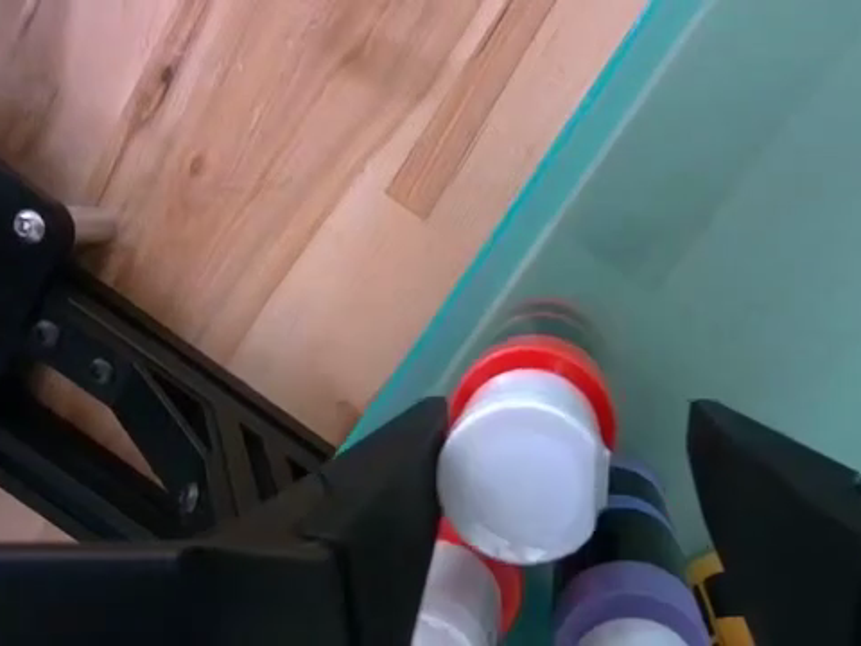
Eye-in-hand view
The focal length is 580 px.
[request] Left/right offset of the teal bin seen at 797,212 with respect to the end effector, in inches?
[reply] 3.0 inches right
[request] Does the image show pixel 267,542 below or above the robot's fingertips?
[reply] below
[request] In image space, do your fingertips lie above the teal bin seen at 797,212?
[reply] no
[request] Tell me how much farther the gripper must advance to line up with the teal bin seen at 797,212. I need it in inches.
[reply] 3.1 inches
